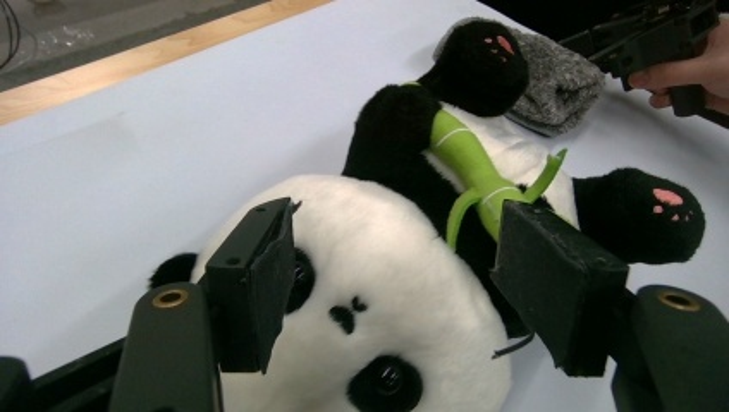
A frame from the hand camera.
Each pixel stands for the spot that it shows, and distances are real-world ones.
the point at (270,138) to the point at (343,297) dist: 210 mm
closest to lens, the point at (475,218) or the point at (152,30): The point at (475,218)
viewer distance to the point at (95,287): 212 mm
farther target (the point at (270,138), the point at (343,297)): The point at (270,138)
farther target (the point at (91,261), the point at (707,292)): The point at (707,292)
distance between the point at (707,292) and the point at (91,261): 427 mm
